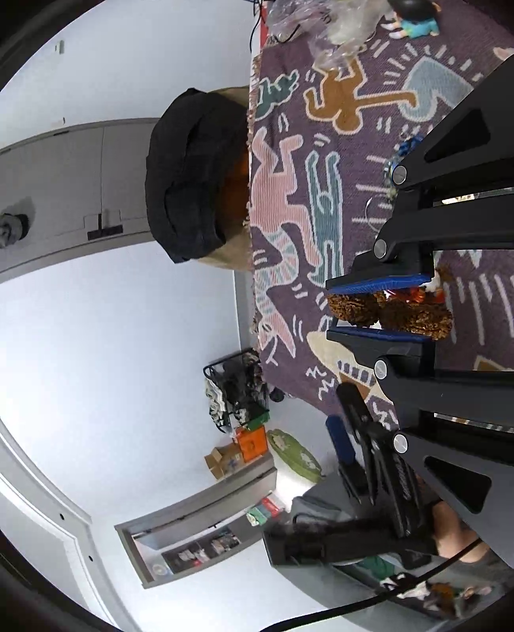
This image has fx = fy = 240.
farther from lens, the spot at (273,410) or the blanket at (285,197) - the spot at (273,410)
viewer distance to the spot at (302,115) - 0.31 meters
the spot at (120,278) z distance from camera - 1.33 meters
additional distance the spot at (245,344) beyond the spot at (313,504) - 1.00 meters
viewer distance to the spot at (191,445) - 1.99 meters
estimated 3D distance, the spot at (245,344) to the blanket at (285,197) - 1.80 meters
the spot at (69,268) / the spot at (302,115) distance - 1.50 meters
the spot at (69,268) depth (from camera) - 1.09 meters
